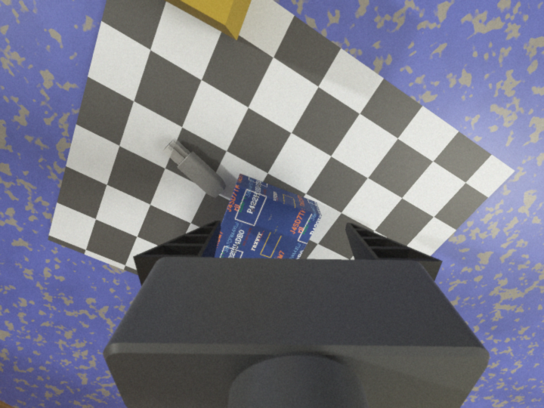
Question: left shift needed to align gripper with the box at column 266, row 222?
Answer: yes

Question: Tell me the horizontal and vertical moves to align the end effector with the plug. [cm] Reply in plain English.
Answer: It needs 6.5 cm to the left and 3.2 cm up.

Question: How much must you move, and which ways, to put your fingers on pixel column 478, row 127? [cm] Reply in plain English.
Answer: It's 14.8 cm to the right, 5.9 cm up and 4.5 cm forward.

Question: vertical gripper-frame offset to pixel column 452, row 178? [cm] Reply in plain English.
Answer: Moving 1.8 cm up aligns it.

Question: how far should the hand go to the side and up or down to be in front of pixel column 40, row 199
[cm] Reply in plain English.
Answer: The move is 20.2 cm to the left and 0.0 cm up.

